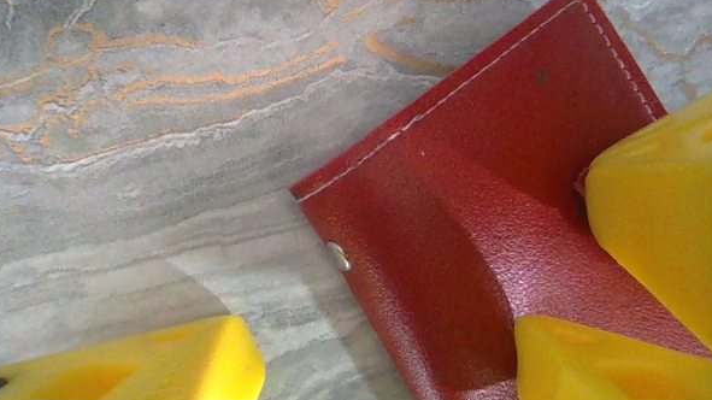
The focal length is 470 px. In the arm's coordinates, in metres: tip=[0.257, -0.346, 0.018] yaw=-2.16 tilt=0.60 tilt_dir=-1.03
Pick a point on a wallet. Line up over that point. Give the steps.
Wallet: at (449, 212)
Spot straight below the gripper: (368, 334)
Offset right in the image ≈ 0.016 m
Offset up in the image ≈ 0.024 m
Image right, in the arm's axes = (cos(yaw), sin(yaw)) = (cos(-2.16), sin(-2.16)) = (-0.556, -0.831)
Image up, in the arm's axes = (-sin(yaw), cos(yaw)) = (0.831, -0.556)
Move = offset right * image right + offset up * image up = 0.016 * (-0.556, -0.831) + 0.024 * (0.831, -0.556) = (0.011, -0.027) m
New position = tip + move = (0.257, -0.346) + (0.011, -0.027) = (0.268, -0.373) m
Distance to move = sqrt(0.011^2 + (-0.027)^2) = 0.029 m
Lined up already (within 0.02 m)? 0.029 >= 0.02, so no
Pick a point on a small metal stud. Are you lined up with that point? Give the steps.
Small metal stud: at (342, 263)
Spot straight below the gripper: (368, 334)
Offset right in the image ≈ -0.005 m
Offset up in the image ≈ 0.015 m
Image right, in the arm's axes = (cos(yaw), sin(yaw)) = (cos(-2.16), sin(-2.16)) = (-0.556, -0.831)
Image up, in the arm's axes = (-sin(yaw), cos(yaw)) = (0.831, -0.556)
Move = offset right * image right + offset up * image up = -0.005 * (-0.556, -0.831) + 0.015 * (0.831, -0.556) = (0.015, -0.004) m
New position = tip + move = (0.257, -0.346) + (0.015, -0.004) = (0.272, -0.350) m
Distance to move = sqrt(0.015^2 + (-0.004)^2) = 0.016 m
Lined up (within 0.02 m)? 0.016 < 0.02, so yes
